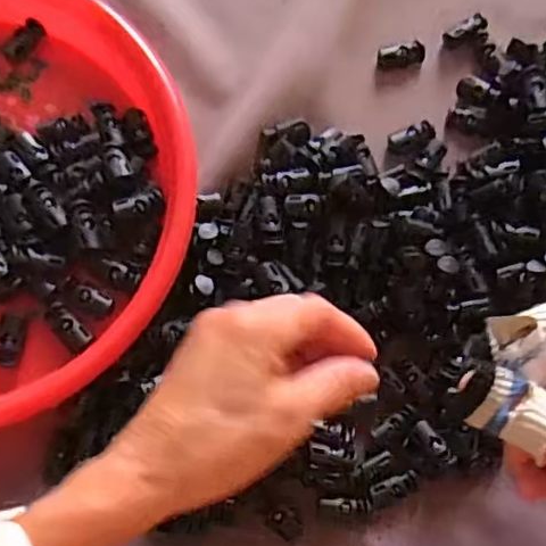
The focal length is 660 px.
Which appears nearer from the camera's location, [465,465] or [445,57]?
[465,465]

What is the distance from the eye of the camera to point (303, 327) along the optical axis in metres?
0.283

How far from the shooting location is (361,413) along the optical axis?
1.119ft

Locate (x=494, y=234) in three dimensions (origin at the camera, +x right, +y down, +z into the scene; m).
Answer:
(0.121, -0.020, 0.353)

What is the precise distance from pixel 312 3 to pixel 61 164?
0.174 meters

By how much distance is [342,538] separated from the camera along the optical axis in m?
0.331

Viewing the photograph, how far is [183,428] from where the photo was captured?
24.4 cm

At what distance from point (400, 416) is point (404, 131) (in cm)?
16.5

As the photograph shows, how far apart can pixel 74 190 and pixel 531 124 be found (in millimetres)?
253

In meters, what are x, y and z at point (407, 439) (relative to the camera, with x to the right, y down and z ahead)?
(0.072, 0.089, 0.336)

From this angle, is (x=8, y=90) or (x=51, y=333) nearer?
(x=51, y=333)

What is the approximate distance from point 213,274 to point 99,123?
11.1 centimetres

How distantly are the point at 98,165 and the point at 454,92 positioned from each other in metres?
0.210

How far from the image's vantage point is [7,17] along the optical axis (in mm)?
402

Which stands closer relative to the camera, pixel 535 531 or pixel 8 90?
pixel 535 531

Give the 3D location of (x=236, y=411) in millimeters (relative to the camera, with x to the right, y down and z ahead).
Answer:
(-14, 53, 249)

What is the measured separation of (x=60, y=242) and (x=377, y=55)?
21.3 centimetres

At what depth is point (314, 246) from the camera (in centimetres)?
36.0

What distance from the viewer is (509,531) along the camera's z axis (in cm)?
33.0

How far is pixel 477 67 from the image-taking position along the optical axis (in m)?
0.402

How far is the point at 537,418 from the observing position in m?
0.237
